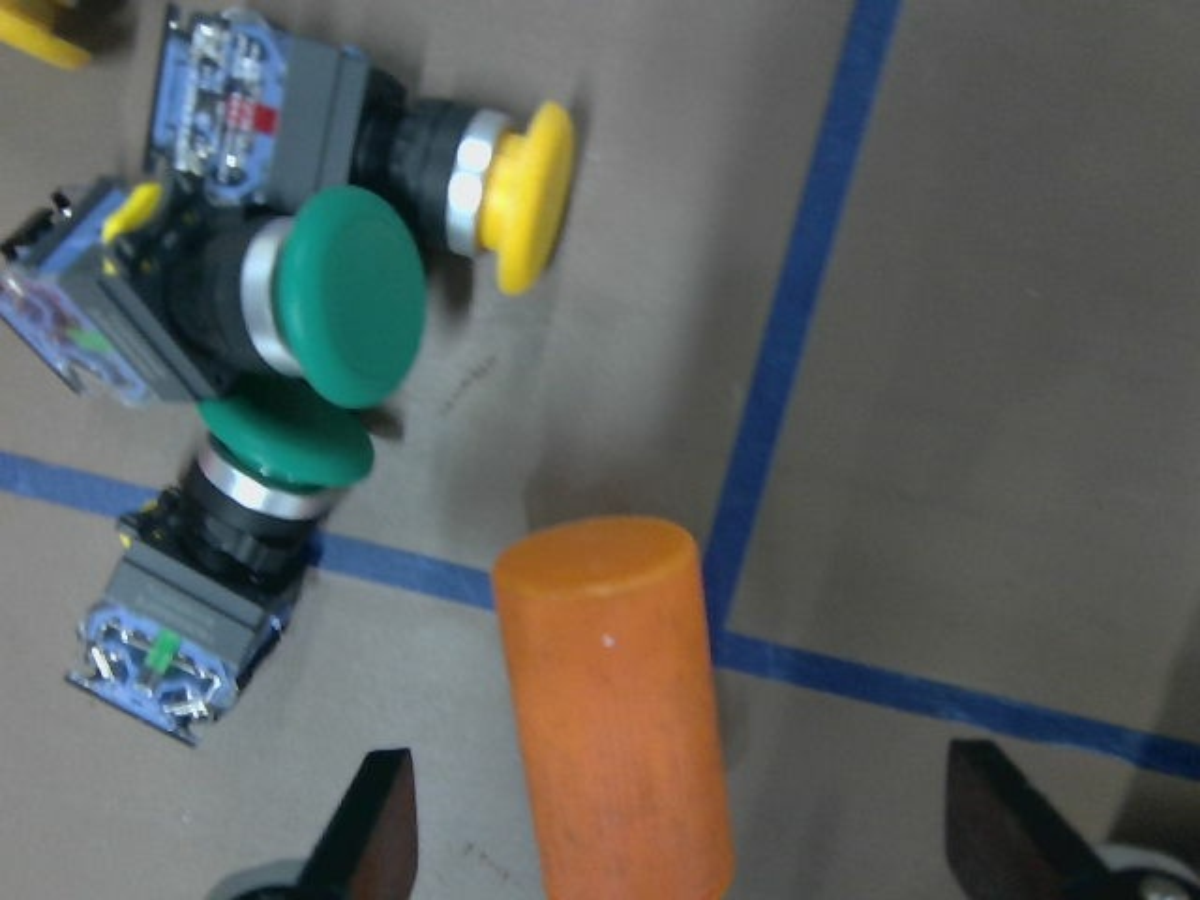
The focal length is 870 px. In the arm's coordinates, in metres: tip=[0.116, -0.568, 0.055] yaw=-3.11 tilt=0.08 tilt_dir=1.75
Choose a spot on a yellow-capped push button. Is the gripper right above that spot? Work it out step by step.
Yellow-capped push button: at (531, 169)
Spot straight below the gripper: (664, 707)
Offset right in the image ~ -0.025 m
Offset up in the image ~ 0.109 m
Image right, in the arm's axes = (cos(yaw), sin(yaw)) = (cos(-3.11), sin(-3.11)) = (-1.000, -0.032)
Image up, in the arm's axes = (-sin(yaw), cos(yaw)) = (0.032, -1.000)
Move = offset right * image right + offset up * image up = -0.025 * (-1.000, -0.032) + 0.109 * (0.032, -1.000) = (0.028, -0.108) m
Goal = tip + move = (0.116, -0.568) + (0.028, -0.108) = (0.144, -0.676) m
Length of the move = sqrt(0.028**2 + (-0.108)**2) = 0.112 m
Lined up (within 0.02 m)? 0.112 >= 0.02, so no
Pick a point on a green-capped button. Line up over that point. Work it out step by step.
Green-capped button: at (347, 276)
Spot straight below the gripper: (664, 707)
Offset right in the image ~ -0.056 m
Offset up in the image ~ 0.089 m
Image right, in the arm's axes = (cos(yaw), sin(yaw)) = (cos(-3.11), sin(-3.11)) = (-1.000, -0.032)
Image up, in the arm's axes = (-sin(yaw), cos(yaw)) = (0.032, -1.000)
Move = offset right * image right + offset up * image up = -0.056 * (-1.000, -0.032) + 0.089 * (0.032, -1.000) = (0.059, -0.087) m
Goal = tip + move = (0.116, -0.568) + (0.059, -0.087) = (0.175, -0.655) m
Length of the move = sqrt(0.059**2 + (-0.087)**2) = 0.105 m
Lined up before the move (within 0.02 m)? 0.105 >= 0.02, so no
